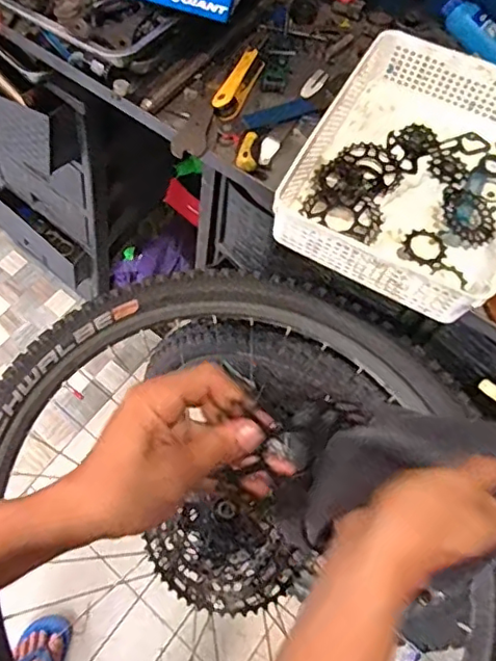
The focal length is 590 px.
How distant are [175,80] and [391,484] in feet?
2.164

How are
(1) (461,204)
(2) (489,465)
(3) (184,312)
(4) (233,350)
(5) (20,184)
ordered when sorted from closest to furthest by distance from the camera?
(2) (489,465) < (1) (461,204) < (3) (184,312) < (4) (233,350) < (5) (20,184)

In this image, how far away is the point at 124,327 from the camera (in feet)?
2.754

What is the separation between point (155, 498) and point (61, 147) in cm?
84.7

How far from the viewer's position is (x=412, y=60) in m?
0.790

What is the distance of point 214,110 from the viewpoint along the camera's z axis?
2.700 ft

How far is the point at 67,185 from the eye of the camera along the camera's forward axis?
1241mm

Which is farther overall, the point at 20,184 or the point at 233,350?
the point at 20,184

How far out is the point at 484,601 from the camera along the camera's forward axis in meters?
0.723

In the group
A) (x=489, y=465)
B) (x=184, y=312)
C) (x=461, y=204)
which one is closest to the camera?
(x=489, y=465)

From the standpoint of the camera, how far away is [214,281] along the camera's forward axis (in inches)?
34.11

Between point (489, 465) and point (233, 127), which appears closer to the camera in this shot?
point (489, 465)

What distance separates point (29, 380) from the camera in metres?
0.781

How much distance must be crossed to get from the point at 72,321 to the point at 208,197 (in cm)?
29.1

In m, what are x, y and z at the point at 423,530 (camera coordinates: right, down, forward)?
(0.099, 0.115, 0.392)

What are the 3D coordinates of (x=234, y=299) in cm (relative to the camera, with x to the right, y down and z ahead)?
(-2.5, -4.9, 87.1)

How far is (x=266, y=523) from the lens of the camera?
72.7cm

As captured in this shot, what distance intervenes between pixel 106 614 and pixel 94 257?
77.3 cm

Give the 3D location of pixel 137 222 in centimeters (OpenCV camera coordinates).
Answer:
(-28.0, -27.4, 143.9)

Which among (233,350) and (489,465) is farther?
(233,350)

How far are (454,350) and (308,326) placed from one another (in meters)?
0.189

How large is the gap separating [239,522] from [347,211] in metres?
0.393

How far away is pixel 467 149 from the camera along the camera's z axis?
81.2cm
